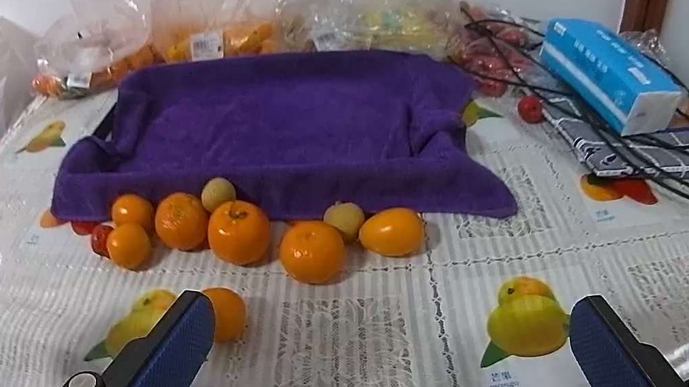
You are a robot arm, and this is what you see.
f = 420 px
Hmm, which would you say is smaller in real life, the blue tissue pack at [617, 80] or the smooth orange at [310, 252]? Answer: the smooth orange
Left or right: which way does the blue tissue pack at [617, 80] travel to reach the smooth orange at [310, 252] in this shot? Answer: left
When the small red fruit at [530, 108] is moved to the smooth orange at [310, 252], does it go right or left in the photo? Answer: left
In the frame, which way do you look from the blue tissue pack at [617, 80] to find the smooth orange at [310, 252]: down or up? Answer: down
On the screen, to get to the small red fruit at [530, 108], which vertical direction does the smooth orange at [310, 252] need to take? Answer: up
Would carrying the small red fruit at [530, 108] to the smooth orange at [310, 252] move it farther from the camera or closer to the camera? Answer: closer
Which way, closer to the camera or farther from it, must the blue tissue pack at [617, 80] be carried to arrive at the smooth orange at [310, 252]? Answer: closer
